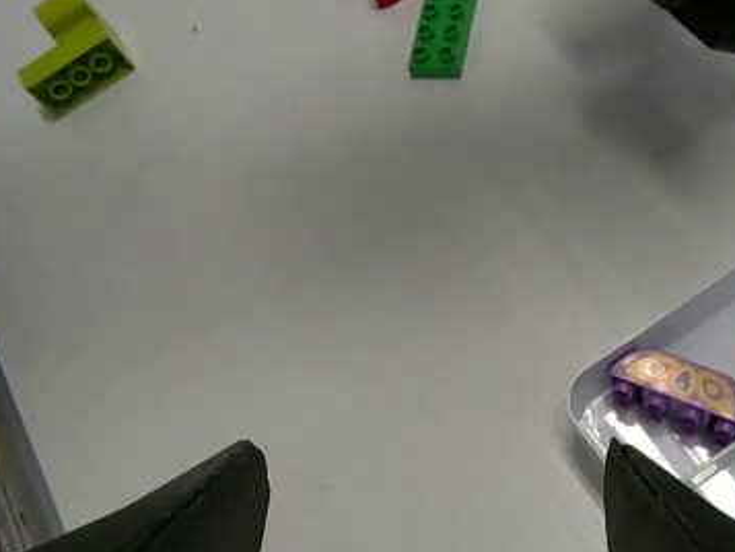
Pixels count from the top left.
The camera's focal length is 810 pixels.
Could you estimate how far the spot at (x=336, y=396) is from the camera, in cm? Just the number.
42.7
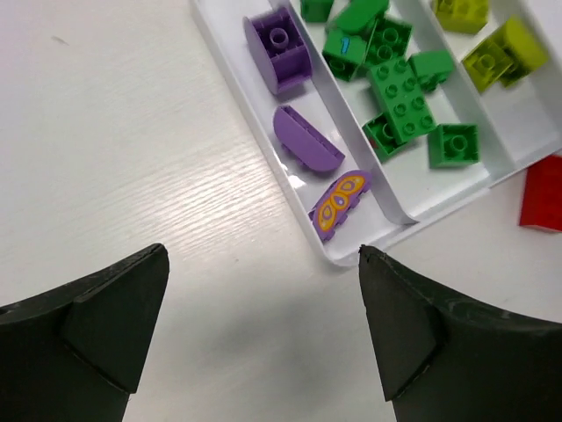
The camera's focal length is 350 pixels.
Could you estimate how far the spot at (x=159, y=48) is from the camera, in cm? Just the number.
29.6
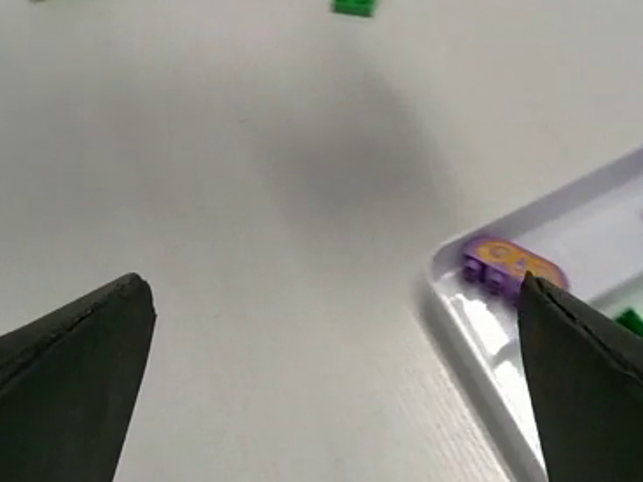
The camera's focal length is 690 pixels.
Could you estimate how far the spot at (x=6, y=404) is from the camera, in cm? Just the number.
9.3
